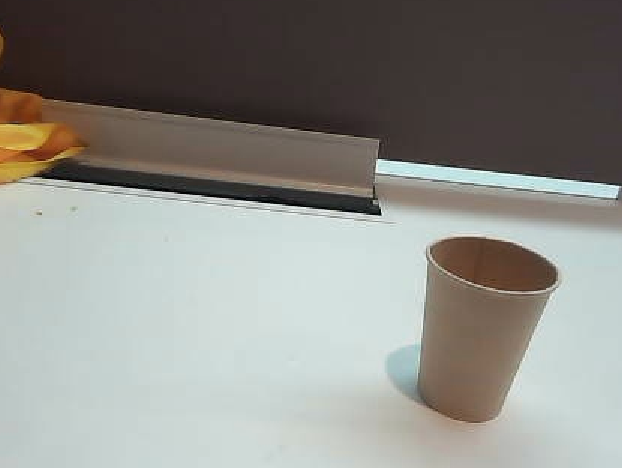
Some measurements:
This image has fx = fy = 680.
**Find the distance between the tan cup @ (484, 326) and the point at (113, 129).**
51.4 cm

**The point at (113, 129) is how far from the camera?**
74.1 cm

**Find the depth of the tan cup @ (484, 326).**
36.0 cm

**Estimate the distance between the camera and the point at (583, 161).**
78.9 cm

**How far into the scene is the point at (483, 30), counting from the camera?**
72.4 cm

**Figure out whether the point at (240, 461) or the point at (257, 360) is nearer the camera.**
The point at (240, 461)

